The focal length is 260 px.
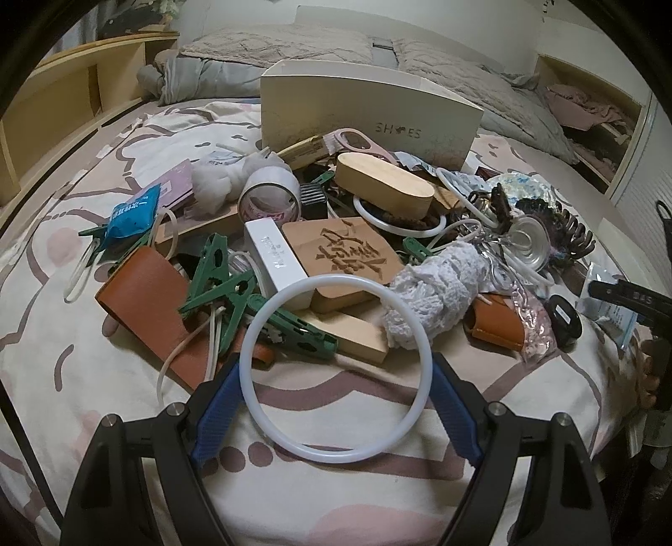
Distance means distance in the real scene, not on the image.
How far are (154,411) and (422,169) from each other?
10.70 inches

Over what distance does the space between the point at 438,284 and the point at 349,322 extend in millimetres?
53

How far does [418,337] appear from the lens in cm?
10.7

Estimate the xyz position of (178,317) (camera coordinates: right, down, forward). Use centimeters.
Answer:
(-8.3, 1.6, 11.9)

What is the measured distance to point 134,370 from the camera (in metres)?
0.104

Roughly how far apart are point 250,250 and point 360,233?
78mm

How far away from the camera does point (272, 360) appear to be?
0.422ft

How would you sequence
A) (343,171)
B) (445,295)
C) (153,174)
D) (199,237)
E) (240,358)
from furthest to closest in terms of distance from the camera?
(153,174) > (343,171) > (199,237) > (445,295) > (240,358)

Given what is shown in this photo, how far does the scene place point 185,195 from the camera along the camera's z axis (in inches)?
6.89

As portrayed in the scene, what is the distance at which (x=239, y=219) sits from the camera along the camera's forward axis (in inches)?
6.93

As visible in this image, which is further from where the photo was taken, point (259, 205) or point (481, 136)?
point (481, 136)

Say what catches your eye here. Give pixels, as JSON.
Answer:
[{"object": "patterned bed sheet", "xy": [84, 361]}, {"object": "thin white plastic ring", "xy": [336, 368]}]

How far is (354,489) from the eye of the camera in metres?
0.089

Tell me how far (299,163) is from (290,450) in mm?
255

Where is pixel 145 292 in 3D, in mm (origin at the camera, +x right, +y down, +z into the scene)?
(-102, 2, 113)

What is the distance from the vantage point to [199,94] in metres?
0.563

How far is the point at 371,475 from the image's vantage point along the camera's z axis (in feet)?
0.308
